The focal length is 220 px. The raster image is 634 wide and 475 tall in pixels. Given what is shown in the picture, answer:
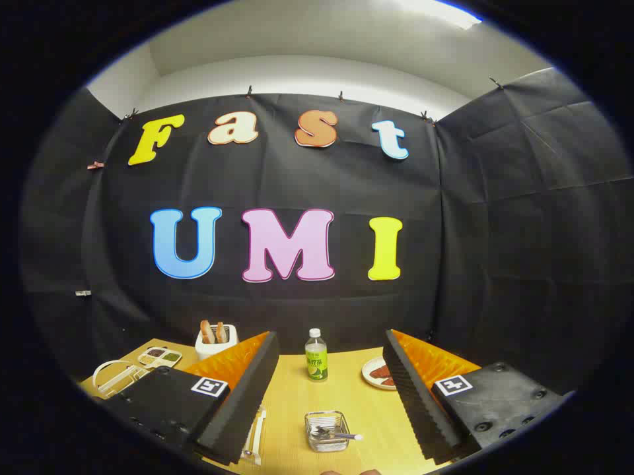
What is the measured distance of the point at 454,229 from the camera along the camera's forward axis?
0.920m

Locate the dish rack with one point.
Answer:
(117, 377)

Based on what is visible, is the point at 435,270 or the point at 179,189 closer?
the point at 179,189

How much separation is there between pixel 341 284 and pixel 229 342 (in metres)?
0.497

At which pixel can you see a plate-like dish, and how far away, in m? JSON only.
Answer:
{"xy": [366, 373], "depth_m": 0.524}

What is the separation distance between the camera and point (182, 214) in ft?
2.445

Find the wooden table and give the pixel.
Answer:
(369, 409)

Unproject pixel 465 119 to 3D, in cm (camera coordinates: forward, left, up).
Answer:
(80.3, -79.0, 76.8)

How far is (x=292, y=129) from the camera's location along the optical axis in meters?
0.858

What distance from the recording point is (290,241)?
814 mm

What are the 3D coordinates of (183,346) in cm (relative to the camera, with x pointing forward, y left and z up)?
(65.8, 57.2, -50.5)

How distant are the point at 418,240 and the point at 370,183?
0.376 meters

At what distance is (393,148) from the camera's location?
94.7 cm

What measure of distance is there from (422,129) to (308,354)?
4.490 feet

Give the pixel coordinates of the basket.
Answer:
(327, 431)

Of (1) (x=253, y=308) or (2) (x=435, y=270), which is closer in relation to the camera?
(1) (x=253, y=308)

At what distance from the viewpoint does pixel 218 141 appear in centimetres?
80.1

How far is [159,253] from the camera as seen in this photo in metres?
0.711

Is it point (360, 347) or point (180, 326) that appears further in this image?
point (360, 347)

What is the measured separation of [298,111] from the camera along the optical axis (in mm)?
869

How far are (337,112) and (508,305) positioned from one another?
129.0cm
